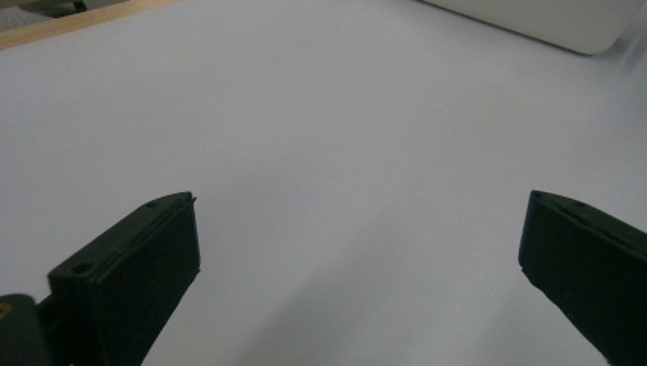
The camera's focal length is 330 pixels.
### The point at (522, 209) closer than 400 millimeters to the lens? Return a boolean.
true

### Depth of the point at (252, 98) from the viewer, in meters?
0.243 meters

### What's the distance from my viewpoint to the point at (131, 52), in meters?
0.281 meters

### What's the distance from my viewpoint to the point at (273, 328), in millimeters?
134 millimeters

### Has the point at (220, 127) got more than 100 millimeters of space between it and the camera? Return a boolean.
true

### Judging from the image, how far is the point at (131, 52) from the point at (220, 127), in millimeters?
136 millimeters

